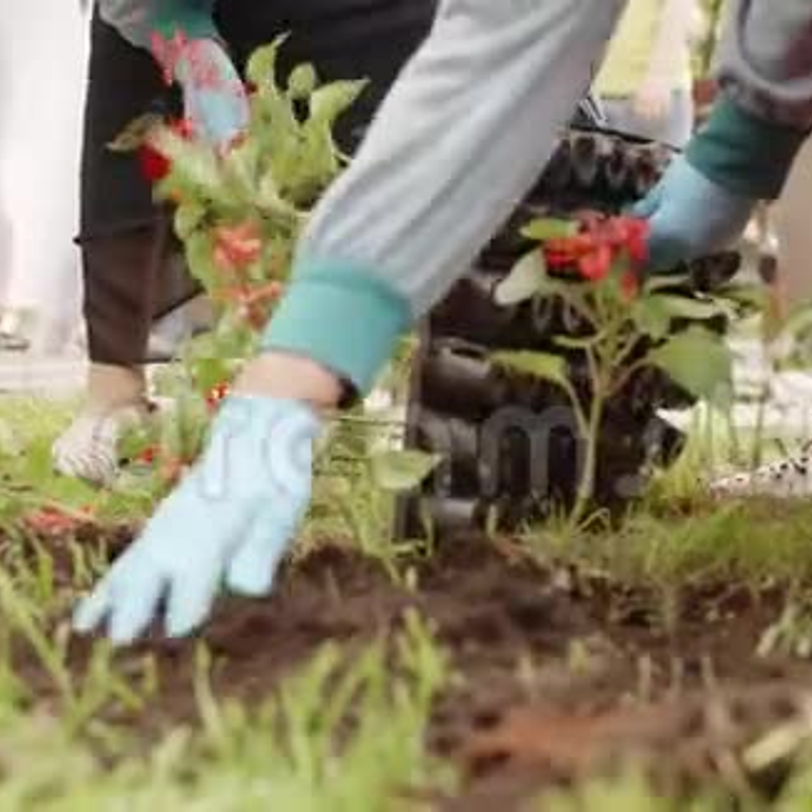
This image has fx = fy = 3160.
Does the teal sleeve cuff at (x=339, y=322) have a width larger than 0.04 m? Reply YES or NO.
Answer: YES
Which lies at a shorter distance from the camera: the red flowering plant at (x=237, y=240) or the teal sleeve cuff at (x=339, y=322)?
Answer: For the red flowering plant at (x=237, y=240) versus the teal sleeve cuff at (x=339, y=322), closer to the camera is the teal sleeve cuff.
